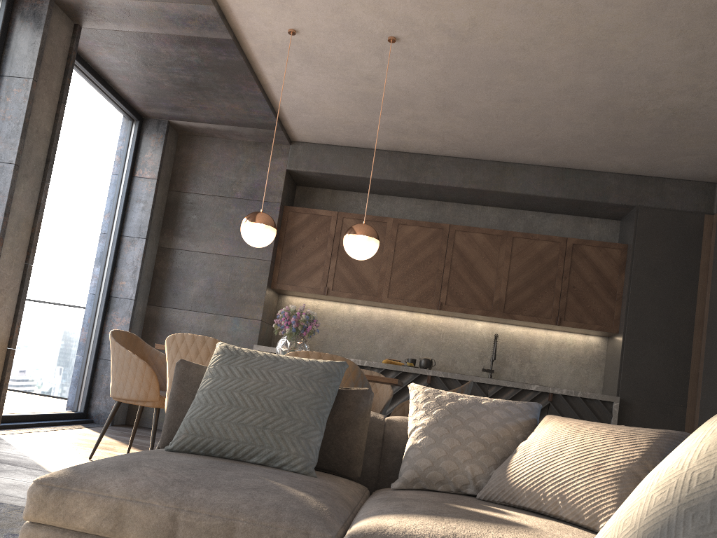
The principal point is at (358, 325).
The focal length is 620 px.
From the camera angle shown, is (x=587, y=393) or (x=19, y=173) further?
(x=587, y=393)

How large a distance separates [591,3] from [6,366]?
4386 mm

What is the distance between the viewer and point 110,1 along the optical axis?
4175mm

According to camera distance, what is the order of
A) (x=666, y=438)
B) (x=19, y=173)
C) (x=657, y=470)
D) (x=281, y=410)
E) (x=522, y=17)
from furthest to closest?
(x=19, y=173), (x=522, y=17), (x=281, y=410), (x=666, y=438), (x=657, y=470)

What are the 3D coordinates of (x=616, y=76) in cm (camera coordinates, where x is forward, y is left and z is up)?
(425, -177, 171)

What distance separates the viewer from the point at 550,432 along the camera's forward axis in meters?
2.05

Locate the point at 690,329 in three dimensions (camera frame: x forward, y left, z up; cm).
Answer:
(559, -300, -4)

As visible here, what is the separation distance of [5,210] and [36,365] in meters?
1.51

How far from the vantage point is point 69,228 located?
5.24 m

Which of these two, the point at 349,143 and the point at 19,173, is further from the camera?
the point at 349,143

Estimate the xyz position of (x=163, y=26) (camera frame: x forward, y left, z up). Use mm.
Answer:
(4392, 1385, 2121)

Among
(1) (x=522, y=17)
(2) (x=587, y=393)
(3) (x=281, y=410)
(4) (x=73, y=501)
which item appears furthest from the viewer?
(2) (x=587, y=393)

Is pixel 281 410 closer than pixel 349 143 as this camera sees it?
Yes

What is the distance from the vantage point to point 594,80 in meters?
4.35

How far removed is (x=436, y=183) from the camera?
6.04 metres

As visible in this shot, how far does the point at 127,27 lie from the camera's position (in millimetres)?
4473

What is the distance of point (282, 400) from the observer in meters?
2.14

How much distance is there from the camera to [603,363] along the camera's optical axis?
6131 millimetres

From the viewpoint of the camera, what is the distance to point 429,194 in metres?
6.35

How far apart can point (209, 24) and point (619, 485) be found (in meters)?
3.99

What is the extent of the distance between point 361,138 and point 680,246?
3131mm

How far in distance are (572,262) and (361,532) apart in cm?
498

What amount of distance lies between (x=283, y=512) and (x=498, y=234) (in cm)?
493
